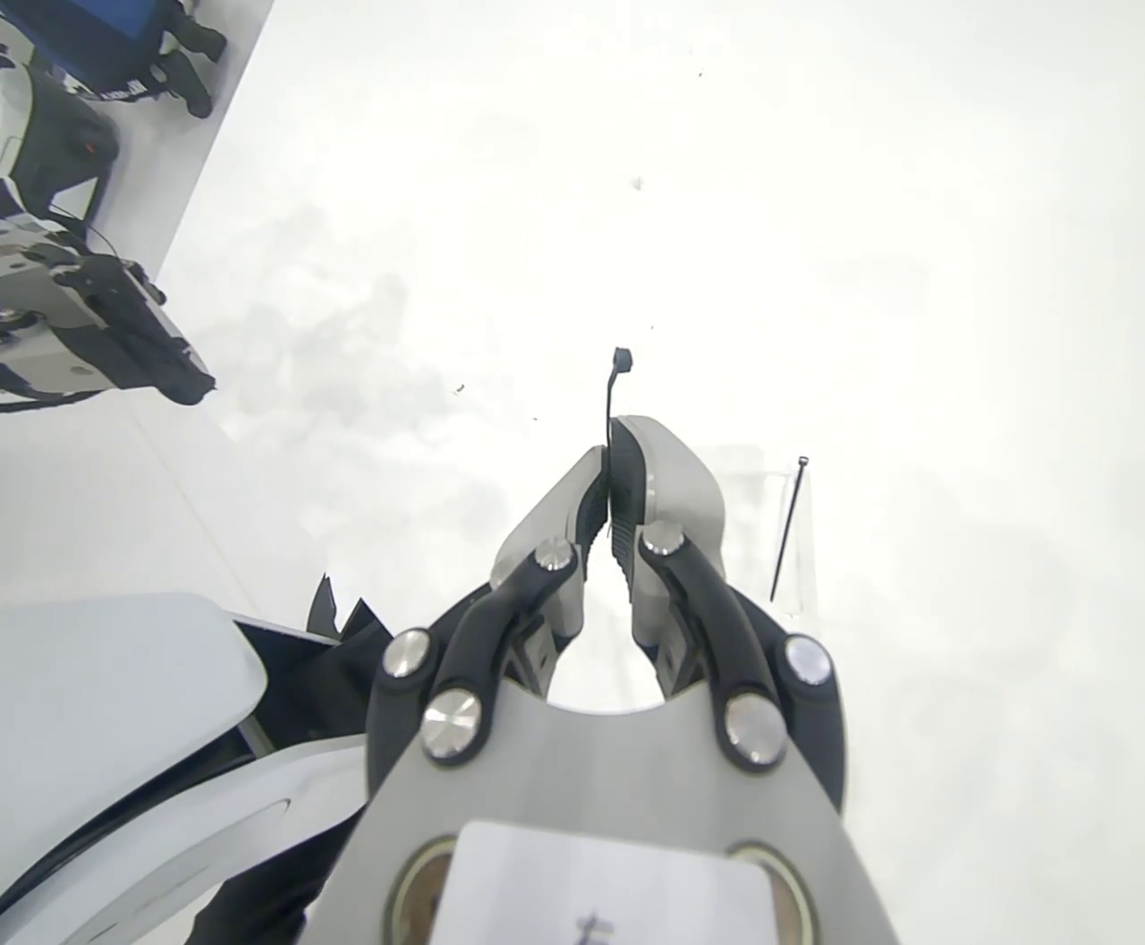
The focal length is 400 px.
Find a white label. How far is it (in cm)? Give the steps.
Position in the image: (519, 884)
Opposite edges: (446, 883), (768, 883)
Size in pixels = 768 − 446 = 322 px
Real size ≈ 3.6 cm
Depth = focal length × real size / size in pixels = 400 × 3.6 / 322 = 4.5 cm
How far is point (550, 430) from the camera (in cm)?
30.0
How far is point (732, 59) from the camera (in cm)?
26.4
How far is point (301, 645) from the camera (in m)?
0.603
